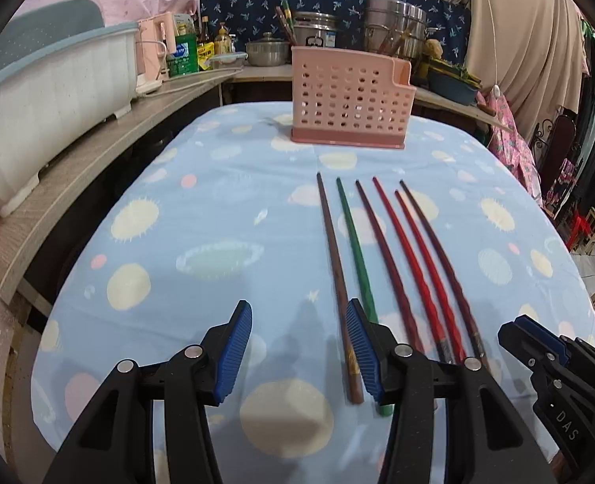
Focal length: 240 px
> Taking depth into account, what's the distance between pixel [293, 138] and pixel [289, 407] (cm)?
33.8cm
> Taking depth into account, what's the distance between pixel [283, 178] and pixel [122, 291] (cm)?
20.6cm
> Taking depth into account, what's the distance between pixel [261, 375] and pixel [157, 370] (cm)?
7.9cm
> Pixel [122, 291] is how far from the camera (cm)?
16.5cm
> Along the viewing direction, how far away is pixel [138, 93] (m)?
0.387m
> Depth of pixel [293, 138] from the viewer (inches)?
13.5in
